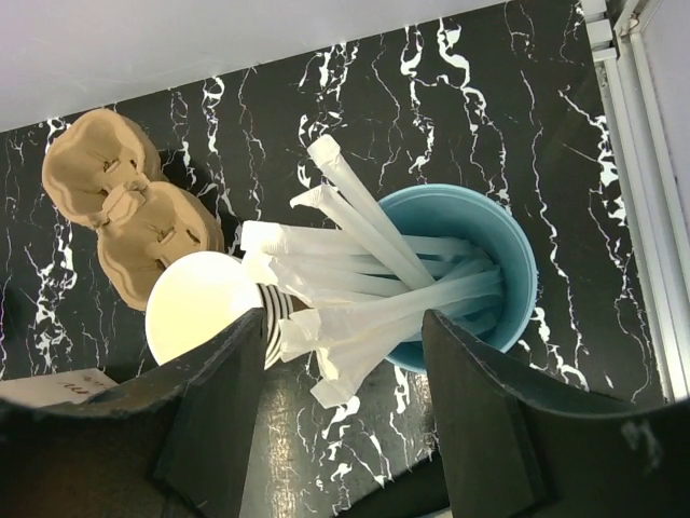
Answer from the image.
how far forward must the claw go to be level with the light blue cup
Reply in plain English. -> Along where the gripper points, the separation between its tips and the light blue cup is 12.3cm.
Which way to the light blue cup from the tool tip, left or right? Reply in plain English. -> To reach the light blue cup, the hand has to go right.
